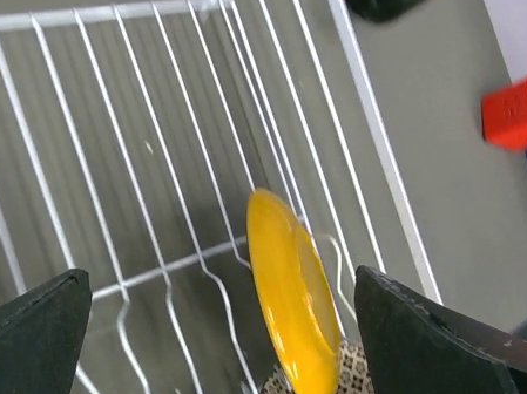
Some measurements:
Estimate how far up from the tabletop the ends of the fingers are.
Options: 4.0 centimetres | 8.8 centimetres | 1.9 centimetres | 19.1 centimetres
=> 19.1 centimetres
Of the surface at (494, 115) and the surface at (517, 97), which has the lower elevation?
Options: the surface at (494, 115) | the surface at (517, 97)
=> the surface at (494, 115)
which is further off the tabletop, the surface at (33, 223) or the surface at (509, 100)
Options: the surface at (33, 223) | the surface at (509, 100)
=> the surface at (509, 100)
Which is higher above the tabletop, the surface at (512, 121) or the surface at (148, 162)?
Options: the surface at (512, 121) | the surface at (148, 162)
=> the surface at (512, 121)
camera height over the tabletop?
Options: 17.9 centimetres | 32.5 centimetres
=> 32.5 centimetres
